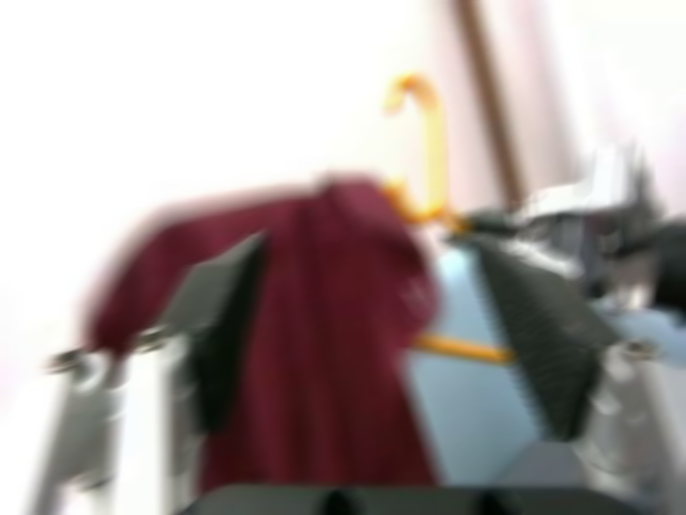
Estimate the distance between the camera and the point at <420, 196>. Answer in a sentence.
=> The camera depth at the point at <420, 196> is 0.855 m.
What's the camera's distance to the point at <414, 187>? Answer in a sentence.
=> Along the camera's viewing axis, the point at <414, 187> is 0.844 m out.
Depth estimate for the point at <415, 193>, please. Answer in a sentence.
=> The point at <415, 193> has a depth from the camera of 0.847 m.
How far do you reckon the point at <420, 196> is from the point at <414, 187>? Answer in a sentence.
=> Measured point to point, the point at <420, 196> and the point at <414, 187> are 0.027 m apart.
